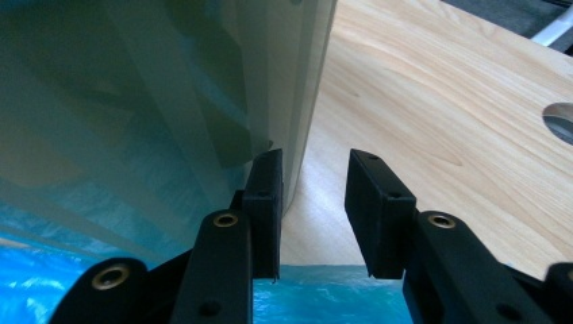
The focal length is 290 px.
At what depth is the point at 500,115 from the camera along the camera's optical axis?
0.793 feet

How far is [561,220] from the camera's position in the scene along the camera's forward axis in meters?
0.191

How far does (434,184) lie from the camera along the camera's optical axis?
8.18 inches

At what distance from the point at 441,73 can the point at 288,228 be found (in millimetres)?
206

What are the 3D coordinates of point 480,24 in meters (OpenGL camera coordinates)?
(0.208, 0.147, -0.310)

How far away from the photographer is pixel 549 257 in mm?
178

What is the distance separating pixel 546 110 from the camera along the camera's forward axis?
0.243 meters

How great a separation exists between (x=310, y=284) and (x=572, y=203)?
0.612ft

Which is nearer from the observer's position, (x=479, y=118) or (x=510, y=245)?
(x=510, y=245)

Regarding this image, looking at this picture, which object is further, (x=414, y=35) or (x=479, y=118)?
(x=414, y=35)

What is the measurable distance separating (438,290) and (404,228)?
0.021 metres

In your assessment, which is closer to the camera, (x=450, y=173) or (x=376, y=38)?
(x=450, y=173)

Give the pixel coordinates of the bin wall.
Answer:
(169,101)

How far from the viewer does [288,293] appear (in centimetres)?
17.1

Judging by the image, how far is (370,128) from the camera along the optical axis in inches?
9.32

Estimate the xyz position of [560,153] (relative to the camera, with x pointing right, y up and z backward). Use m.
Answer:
(0.207, 0.007, -0.220)

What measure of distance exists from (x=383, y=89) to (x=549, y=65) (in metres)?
0.163

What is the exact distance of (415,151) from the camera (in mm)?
224

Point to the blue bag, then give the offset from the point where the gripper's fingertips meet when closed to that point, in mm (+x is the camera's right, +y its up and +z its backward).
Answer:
(325, 297), offset (14, -70, -57)
